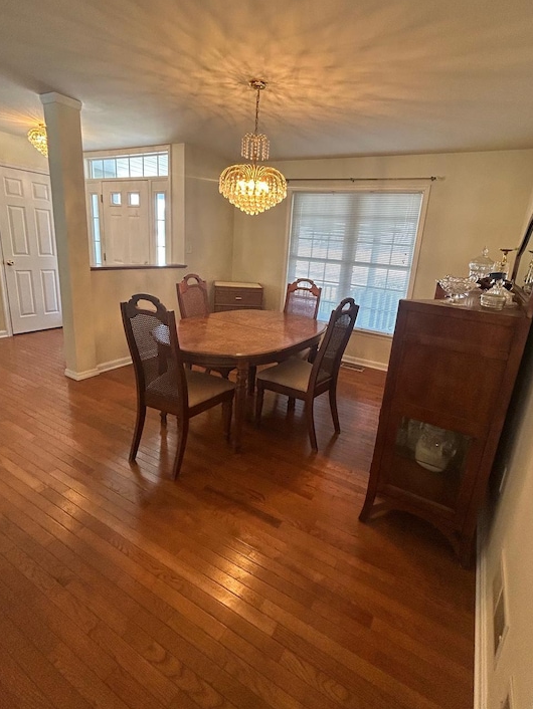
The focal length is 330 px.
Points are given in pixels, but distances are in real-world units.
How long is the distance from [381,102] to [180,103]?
1.54 m

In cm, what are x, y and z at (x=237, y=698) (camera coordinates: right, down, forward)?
(-8, 108, 112)

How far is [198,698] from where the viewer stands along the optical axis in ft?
3.69

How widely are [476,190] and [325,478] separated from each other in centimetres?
315

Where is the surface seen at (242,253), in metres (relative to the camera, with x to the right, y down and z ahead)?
(-0.32, -1.45, 4.69)

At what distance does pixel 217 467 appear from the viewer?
2166 millimetres

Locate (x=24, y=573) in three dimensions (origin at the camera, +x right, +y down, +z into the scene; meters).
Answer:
(-0.99, 0.90, 1.49)

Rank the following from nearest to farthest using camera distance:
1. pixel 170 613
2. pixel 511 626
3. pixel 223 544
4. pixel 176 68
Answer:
pixel 511 626
pixel 170 613
pixel 223 544
pixel 176 68

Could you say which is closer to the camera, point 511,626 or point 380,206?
point 511,626

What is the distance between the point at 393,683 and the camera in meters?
1.16

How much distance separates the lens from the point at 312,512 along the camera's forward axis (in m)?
1.84

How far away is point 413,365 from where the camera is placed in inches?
58.0

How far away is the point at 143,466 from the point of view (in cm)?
216

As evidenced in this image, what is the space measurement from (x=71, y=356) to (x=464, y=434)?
3265 millimetres

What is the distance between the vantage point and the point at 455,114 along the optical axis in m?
2.33

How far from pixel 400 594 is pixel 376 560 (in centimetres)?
16

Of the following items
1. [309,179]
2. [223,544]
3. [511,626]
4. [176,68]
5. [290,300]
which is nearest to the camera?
[511,626]

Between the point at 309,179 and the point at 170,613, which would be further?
the point at 309,179

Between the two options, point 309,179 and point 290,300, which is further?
point 309,179

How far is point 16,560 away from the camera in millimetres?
1546

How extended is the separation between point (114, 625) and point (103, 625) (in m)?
0.04

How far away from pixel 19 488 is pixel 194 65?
2636 millimetres

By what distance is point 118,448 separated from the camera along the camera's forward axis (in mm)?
2311
